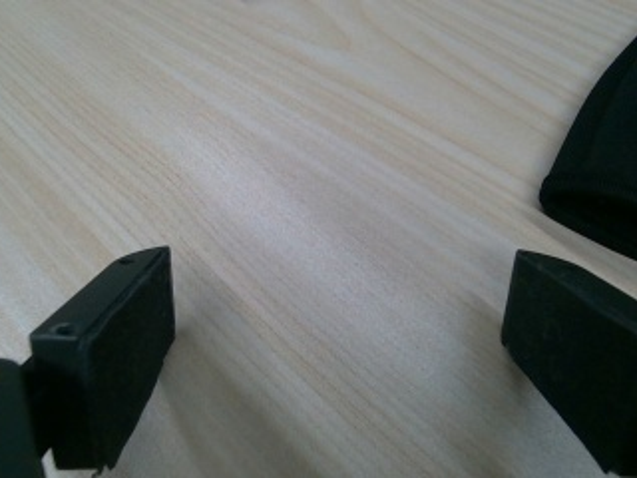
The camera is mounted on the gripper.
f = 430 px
Q: What is the distance between the camera and point (16, 321)?
A: ~10.2 cm
Q: In this image, which is closer: point (138, 108) or point (8, 313)?
A: point (8, 313)
Q: Find the distance between point (118, 220) and the camera.
A: ~11.6 cm
Q: Next, the distance between point (200, 287) and point (8, 313).
A: ~4.7 cm
